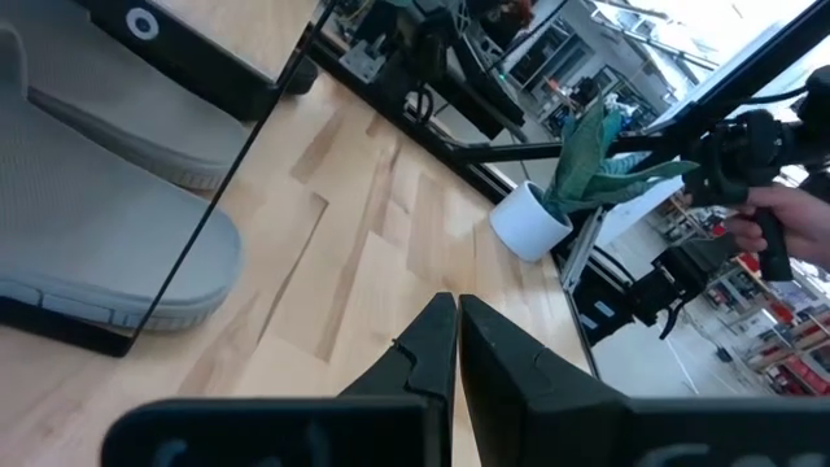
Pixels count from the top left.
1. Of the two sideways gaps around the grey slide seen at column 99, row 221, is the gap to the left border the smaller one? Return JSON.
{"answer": "yes"}
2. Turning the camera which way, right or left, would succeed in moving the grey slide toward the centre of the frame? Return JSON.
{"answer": "left"}
